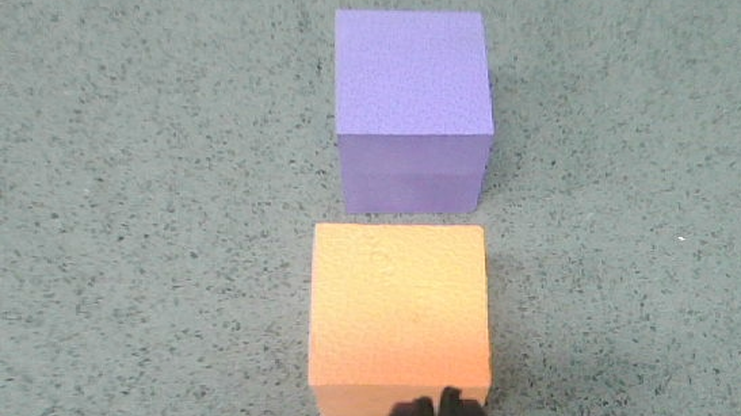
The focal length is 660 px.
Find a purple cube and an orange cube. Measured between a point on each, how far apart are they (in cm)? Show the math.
Purple cube: pixel (413, 107), depth ≈ 25.8 cm
Orange cube: pixel (400, 323), depth ≈ 22.0 cm
Difference in the image plane ≈ 8.2 cm
Depth difference = 25.8 − 22.0 = 3.8 cm
Straight-line distance = √(difference in the image plane² + depth difference²) = √(8.2² + 3.8²) = 9.0 cm
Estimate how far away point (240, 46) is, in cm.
33.9
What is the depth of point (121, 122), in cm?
31.6
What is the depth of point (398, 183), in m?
0.28
